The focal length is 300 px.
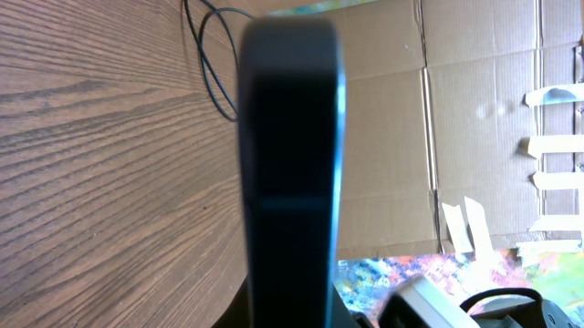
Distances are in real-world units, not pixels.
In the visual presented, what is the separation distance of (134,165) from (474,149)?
96.7cm

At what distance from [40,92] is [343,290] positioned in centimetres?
108.0

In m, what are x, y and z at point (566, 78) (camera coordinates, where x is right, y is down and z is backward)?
(0.784, -0.246, -0.841)

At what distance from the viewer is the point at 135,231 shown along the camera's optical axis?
24.0cm

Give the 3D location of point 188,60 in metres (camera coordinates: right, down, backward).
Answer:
(-0.129, -0.130, -0.367)

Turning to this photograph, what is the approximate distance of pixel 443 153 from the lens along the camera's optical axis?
0.93 meters

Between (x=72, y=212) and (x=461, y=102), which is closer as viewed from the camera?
(x=72, y=212)

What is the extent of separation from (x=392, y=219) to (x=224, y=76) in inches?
29.69

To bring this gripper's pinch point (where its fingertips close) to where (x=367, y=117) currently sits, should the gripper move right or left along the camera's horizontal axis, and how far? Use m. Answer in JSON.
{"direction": "right", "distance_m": 0.237}

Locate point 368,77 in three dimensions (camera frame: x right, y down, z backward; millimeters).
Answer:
(234, -269, -917)

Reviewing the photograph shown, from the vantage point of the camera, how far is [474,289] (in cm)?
100.1

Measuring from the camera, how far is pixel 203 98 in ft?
1.29

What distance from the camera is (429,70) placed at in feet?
2.91

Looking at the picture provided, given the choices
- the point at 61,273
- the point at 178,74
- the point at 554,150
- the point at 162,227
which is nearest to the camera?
the point at 61,273

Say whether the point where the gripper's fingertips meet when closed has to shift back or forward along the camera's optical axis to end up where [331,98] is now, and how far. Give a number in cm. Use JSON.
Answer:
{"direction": "back", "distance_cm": 5.4}

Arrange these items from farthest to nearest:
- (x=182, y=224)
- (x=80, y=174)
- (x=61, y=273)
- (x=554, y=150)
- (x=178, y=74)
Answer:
1. (x=554, y=150)
2. (x=178, y=74)
3. (x=182, y=224)
4. (x=80, y=174)
5. (x=61, y=273)

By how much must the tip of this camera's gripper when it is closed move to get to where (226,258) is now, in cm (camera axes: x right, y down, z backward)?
(-8.8, 9.3, -30.5)

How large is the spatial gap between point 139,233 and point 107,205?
1.60 inches

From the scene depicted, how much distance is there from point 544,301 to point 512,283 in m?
1.00

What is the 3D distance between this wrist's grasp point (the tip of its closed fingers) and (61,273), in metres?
0.16

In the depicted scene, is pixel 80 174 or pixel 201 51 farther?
pixel 201 51

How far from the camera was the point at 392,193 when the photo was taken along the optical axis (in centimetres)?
97.5

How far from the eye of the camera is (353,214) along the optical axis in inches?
39.62

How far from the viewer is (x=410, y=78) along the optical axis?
90.0 centimetres

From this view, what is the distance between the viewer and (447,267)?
99.8 cm

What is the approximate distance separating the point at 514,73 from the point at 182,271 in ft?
3.33
